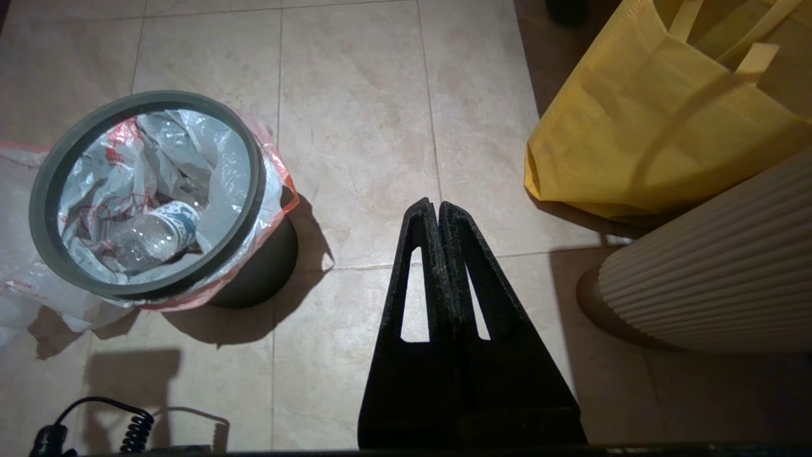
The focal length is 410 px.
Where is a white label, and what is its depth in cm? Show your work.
Location: (176, 213)
Edges: (165, 204), (194, 238)
Apparent span = √((194 - 165)² + (238 - 204)²) = 45 px
True span ≈ 6.0 cm
Depth = focal length · true span / apparent span = 410 · 6.0 / 45 = 54.7 cm
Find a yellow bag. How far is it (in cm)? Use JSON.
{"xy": [661, 127], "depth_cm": 50.6}
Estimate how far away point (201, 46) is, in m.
0.85
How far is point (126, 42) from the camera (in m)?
0.85
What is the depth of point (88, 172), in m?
0.50
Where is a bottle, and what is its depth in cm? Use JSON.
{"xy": [156, 233], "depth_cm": 51.2}
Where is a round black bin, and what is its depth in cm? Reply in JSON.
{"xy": [263, 275], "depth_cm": 61.6}
